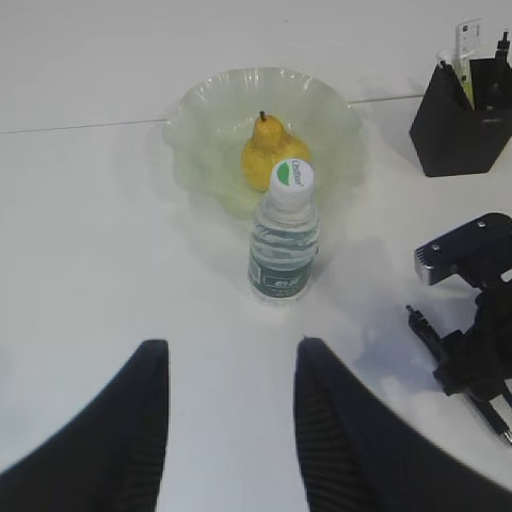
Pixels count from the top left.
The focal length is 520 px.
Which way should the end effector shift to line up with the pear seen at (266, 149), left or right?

Right

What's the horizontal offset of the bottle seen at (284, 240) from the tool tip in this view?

0.045 m right

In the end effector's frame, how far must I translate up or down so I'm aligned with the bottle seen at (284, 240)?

0.077 m down

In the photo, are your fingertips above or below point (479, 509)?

Above

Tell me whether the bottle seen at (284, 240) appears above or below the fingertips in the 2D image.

Above

